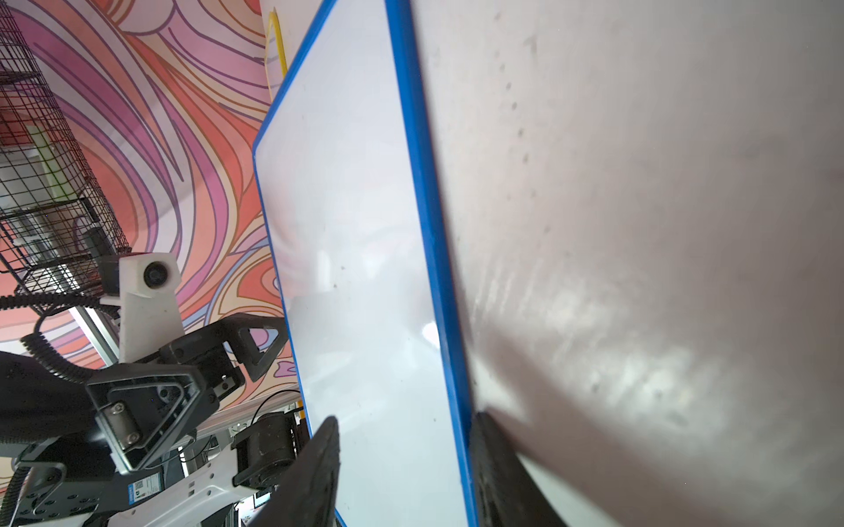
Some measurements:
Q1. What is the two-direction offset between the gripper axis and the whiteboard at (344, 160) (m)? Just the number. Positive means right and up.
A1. (-0.029, 0.068)

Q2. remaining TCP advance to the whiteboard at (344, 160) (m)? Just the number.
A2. 0.070

